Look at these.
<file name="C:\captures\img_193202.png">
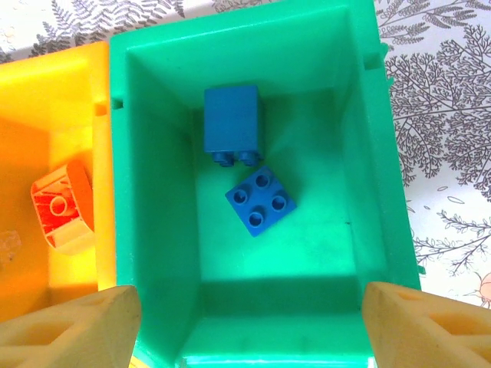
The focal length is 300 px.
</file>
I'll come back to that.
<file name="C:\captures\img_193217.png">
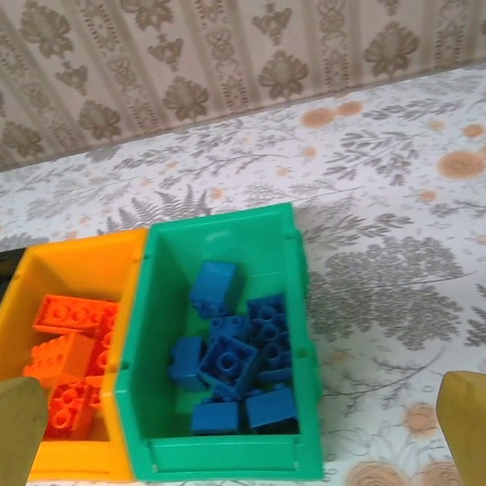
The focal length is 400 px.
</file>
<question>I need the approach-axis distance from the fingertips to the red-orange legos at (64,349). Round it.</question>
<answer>Moving straight along its axis, the tool tip reaches the level of the red-orange legos at (64,349) after 16cm.</answer>
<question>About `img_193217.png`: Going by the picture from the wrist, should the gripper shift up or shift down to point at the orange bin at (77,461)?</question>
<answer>Per the wrist feed, pointing the jaws at the orange bin at (77,461) needs a move down.</answer>
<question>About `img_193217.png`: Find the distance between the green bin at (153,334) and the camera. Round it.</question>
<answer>The green bin at (153,334) has a depth from the camera of 28cm.</answer>
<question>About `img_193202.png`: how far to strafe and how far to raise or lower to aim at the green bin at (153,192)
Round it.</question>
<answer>The horizontal and vertical correction to target the green bin at (153,192) is 5cm left and 1cm up.</answer>
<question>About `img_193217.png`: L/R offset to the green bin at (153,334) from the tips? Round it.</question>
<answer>The lateral move that lines the hand up with the green bin at (153,334) is 6cm left.</answer>
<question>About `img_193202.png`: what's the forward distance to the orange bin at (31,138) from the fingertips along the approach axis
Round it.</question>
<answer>The forward offset of the orange bin at (31,138) from the gripper's fingertips along the approach axis is 14cm.</answer>
